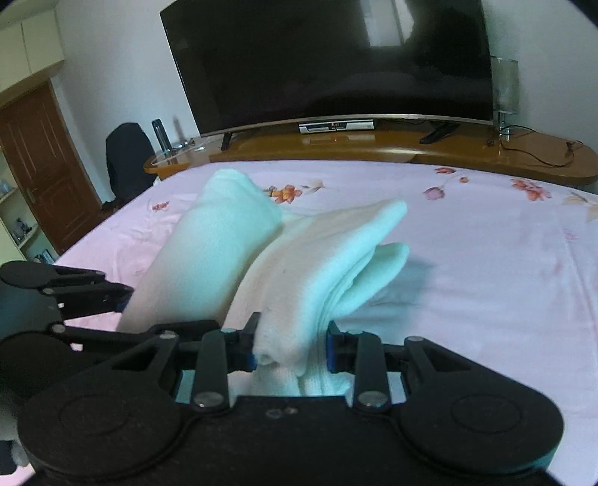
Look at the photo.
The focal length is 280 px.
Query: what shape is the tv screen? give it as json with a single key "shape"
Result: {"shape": "rectangle"}
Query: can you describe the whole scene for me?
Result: a black gripper is holding a pale, fluffy cloth over a bed with a light pink floral sheet. behind the bed there's a big dark tv on a curved wooden stand. a black chair and a brown door are off to the left.
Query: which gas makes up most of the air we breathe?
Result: nitrogen
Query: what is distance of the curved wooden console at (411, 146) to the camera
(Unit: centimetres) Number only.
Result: 67.8
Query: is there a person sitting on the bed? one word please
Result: no
